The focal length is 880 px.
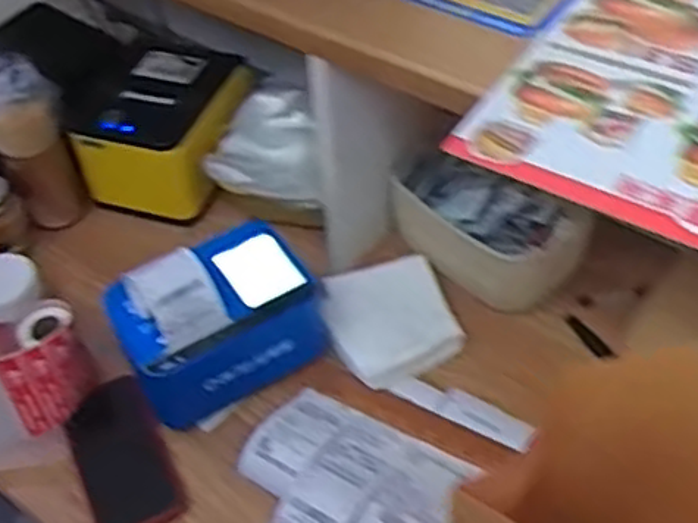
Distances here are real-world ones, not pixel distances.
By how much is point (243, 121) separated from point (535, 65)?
54.6 cm

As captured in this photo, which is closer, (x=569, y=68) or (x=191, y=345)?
(x=569, y=68)

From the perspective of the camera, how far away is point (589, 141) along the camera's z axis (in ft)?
1.936

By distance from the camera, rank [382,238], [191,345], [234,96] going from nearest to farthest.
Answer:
[191,345]
[382,238]
[234,96]

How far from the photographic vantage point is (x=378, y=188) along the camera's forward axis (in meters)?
0.940

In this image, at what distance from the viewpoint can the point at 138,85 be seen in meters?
1.212

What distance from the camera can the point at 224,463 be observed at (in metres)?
0.812

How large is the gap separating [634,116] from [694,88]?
0.164 ft

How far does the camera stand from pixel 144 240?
3.847 ft

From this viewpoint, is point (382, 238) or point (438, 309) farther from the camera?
point (382, 238)

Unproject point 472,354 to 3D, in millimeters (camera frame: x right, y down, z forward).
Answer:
(132, 100, 939)

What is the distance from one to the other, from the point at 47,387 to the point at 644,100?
586mm

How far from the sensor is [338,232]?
0.977 metres

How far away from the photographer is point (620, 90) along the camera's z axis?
62.5 centimetres

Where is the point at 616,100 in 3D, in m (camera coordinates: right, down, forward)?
(0.187, -0.112, 0.618)

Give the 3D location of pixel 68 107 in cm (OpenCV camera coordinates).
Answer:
(-39.8, -21.8, 123.3)

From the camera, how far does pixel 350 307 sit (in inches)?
35.74

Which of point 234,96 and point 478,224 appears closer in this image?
point 478,224

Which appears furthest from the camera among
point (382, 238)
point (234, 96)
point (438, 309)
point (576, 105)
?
point (234, 96)

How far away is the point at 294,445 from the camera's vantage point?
30.87 inches

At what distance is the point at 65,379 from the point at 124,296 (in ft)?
0.320

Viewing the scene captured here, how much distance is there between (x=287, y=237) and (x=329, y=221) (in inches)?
2.06

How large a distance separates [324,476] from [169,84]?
2.146 feet
